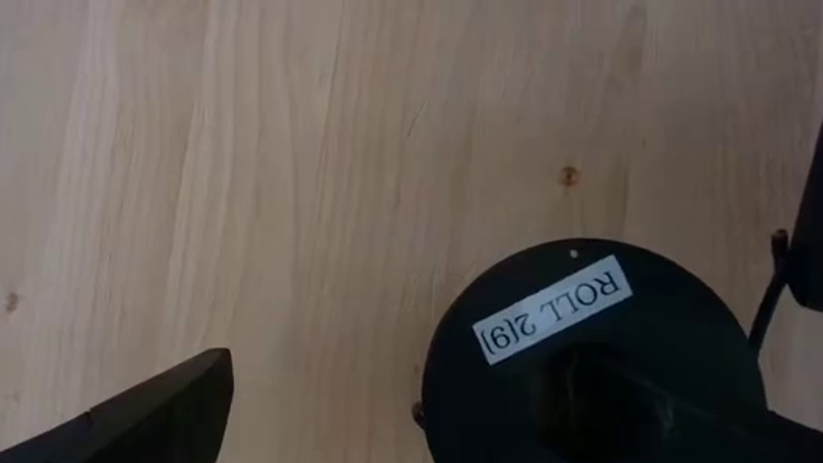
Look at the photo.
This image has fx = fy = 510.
> Which side of the fingers is the black spool seen at [599, 398] on, and how far over?
A) left 0.037 metres
B) right 0.037 metres
B
